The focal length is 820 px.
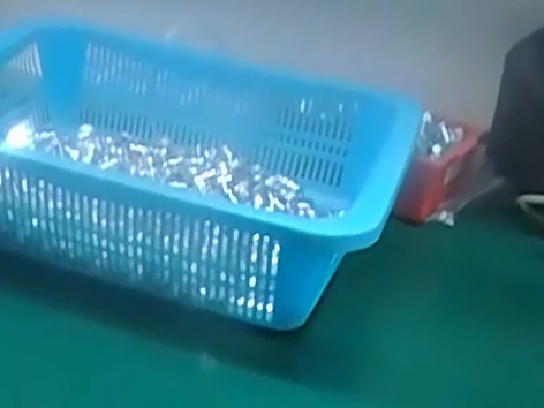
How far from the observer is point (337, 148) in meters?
0.637

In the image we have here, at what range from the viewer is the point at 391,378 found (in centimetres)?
53.3

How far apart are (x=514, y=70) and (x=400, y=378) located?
0.867 feet

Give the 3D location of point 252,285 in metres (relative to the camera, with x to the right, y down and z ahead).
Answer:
(-0.011, 0.046, 0.463)

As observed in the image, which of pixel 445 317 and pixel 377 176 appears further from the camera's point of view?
pixel 445 317

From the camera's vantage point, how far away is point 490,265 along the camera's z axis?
608 mm

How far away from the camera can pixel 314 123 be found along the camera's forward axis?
62.8 cm

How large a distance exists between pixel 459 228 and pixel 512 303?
0.240 ft

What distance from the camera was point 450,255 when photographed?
0.621 meters

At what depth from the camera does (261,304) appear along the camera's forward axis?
18.48 inches

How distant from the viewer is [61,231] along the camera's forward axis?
1.597ft

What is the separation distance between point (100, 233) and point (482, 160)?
345 millimetres

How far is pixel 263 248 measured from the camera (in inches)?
17.27

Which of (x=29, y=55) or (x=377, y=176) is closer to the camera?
(x=377, y=176)

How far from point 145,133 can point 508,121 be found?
28.8cm

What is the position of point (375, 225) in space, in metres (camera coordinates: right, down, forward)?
(0.053, 0.011, 0.427)

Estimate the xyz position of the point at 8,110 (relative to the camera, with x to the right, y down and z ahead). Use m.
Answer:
(-0.207, -0.074, 0.638)

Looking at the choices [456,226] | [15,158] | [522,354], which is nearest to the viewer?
[15,158]

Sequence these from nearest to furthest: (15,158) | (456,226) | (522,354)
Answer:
(15,158) → (522,354) → (456,226)

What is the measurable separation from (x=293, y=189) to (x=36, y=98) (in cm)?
22.8

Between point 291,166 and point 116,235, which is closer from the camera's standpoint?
point 116,235

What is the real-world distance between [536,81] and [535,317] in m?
0.176

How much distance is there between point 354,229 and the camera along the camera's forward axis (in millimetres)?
422
